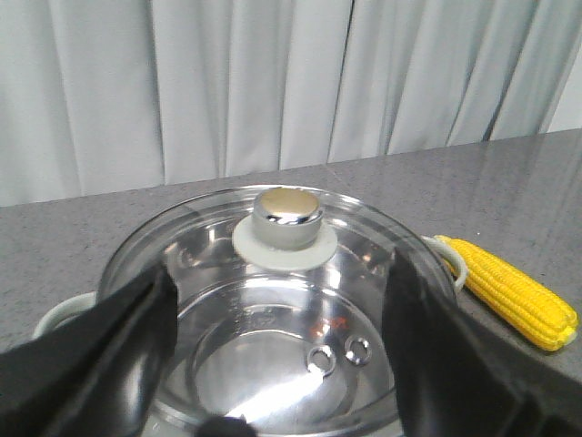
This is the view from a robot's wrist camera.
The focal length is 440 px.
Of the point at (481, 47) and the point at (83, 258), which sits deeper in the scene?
point at (481, 47)

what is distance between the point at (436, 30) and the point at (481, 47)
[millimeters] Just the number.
113

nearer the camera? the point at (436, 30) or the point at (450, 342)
point at (450, 342)

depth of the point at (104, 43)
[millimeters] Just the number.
545

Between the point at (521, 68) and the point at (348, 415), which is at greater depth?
point at (521, 68)

